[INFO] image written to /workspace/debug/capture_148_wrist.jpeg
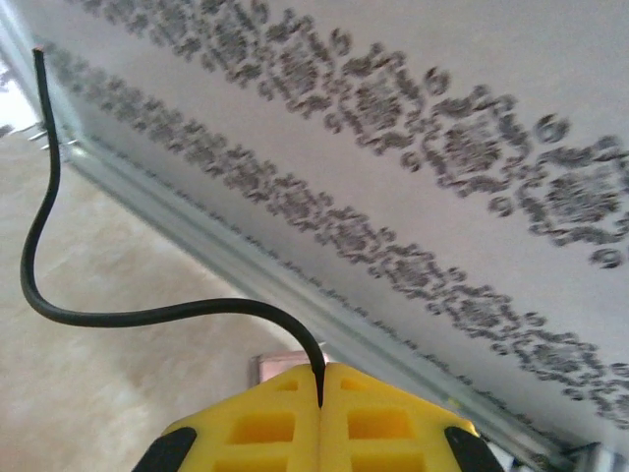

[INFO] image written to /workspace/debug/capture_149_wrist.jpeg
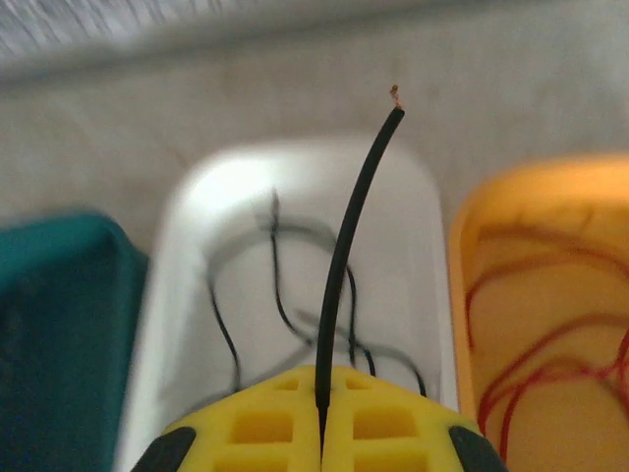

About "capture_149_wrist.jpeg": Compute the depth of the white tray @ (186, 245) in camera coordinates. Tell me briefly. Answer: Depth: 25.2 cm.
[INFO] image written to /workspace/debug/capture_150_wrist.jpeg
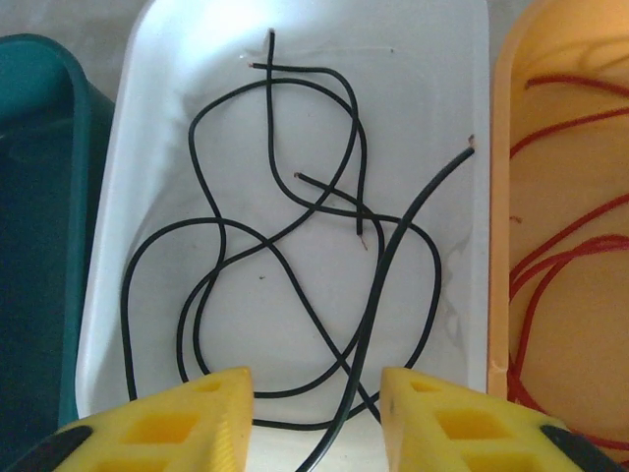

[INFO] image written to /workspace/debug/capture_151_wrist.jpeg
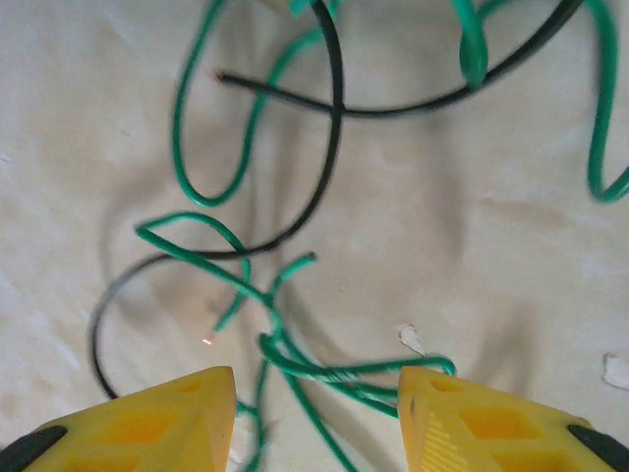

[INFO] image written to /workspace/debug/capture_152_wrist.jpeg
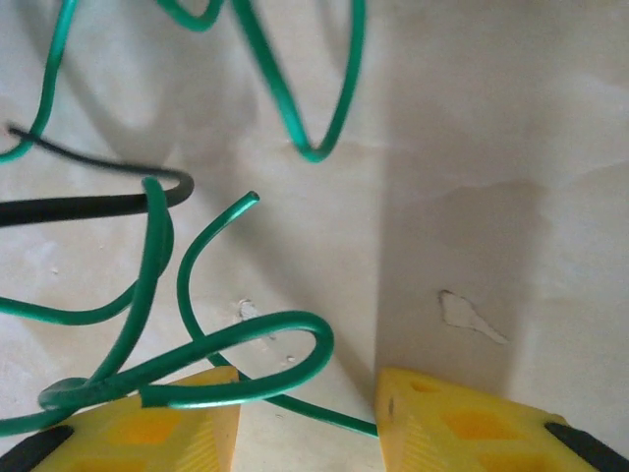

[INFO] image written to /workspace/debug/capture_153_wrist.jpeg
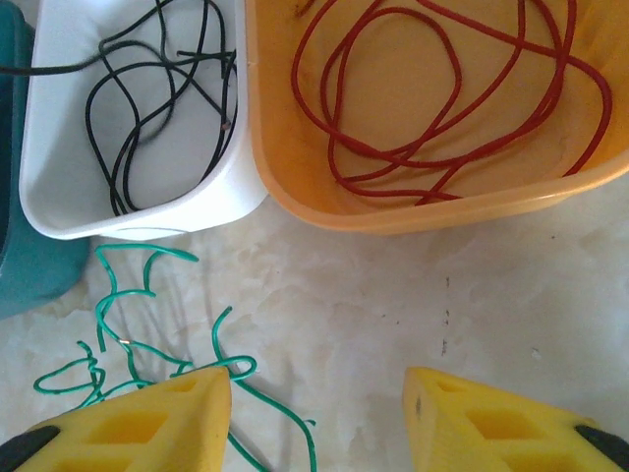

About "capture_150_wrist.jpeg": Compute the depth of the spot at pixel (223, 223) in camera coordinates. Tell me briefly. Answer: The depth is 22.2 cm.
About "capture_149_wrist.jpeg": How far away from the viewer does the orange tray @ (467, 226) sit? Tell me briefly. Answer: Somewhere near 21.1 cm.
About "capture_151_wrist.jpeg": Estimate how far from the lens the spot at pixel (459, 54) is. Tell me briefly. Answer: About 10.0 cm.
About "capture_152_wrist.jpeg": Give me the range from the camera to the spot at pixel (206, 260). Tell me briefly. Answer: Maybe 10.5 cm.
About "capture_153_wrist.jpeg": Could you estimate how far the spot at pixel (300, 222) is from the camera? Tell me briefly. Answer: 23.3 cm or so.
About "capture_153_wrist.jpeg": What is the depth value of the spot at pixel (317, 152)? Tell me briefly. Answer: Estimated at 22.9 cm.
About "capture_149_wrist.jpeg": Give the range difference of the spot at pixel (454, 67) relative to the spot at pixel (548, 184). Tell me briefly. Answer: The spot at pixel (454, 67) is 10.2 cm farther back.
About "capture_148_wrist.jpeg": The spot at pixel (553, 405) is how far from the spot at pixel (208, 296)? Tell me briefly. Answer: That's roughly 31.5 cm.
